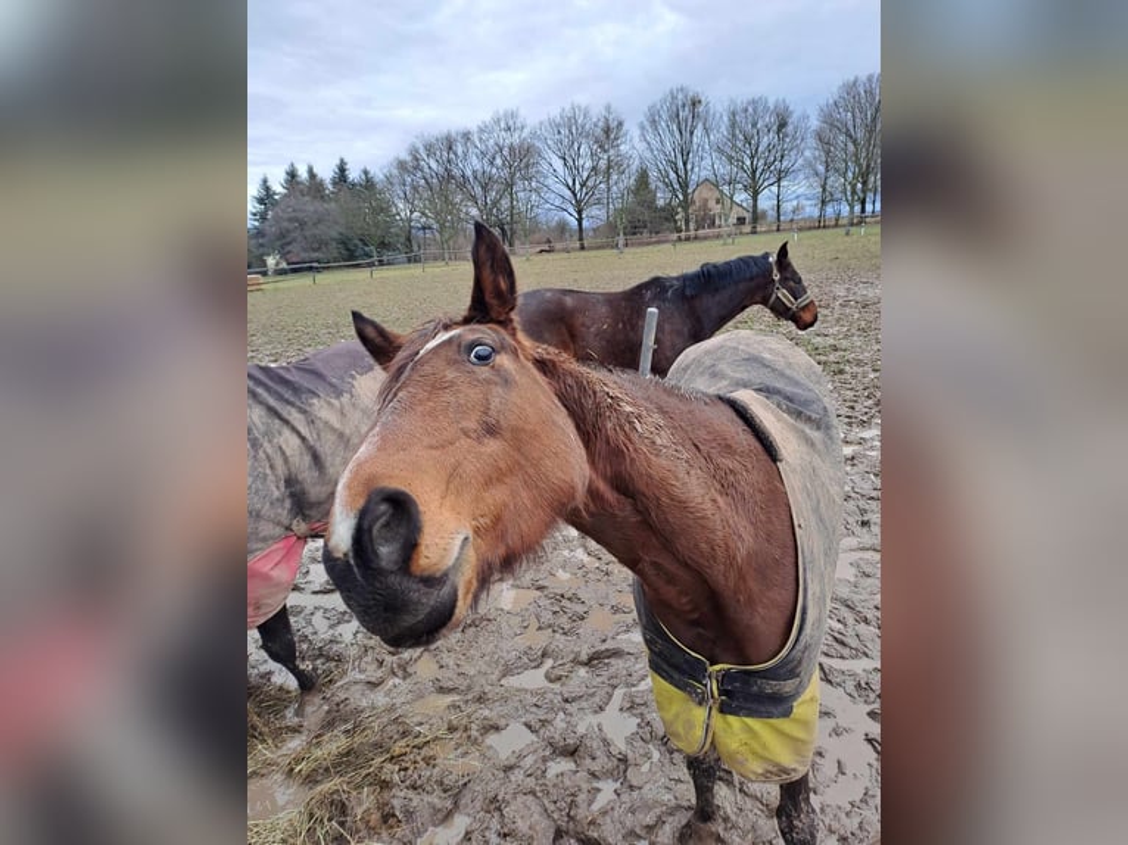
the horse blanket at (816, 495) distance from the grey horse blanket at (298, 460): 128.6 centimetres
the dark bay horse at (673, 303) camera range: 367.5 centimetres
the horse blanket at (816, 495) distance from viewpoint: 119.8 centimetres
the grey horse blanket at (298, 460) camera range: 172.4 centimetres
